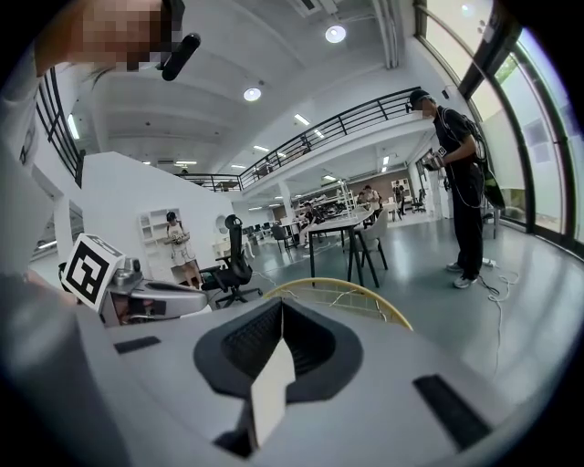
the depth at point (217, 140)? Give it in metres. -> It's roughly 5.066 m from the lens.
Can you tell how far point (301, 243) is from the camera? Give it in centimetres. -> I'd estimate 390.0 cm.
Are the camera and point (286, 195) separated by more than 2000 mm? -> Yep.
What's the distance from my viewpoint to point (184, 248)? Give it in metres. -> The camera is 2.570 m from point (184, 248).
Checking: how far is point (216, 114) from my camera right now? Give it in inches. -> I'd estimate 145.0 in.
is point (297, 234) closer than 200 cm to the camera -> Nope.
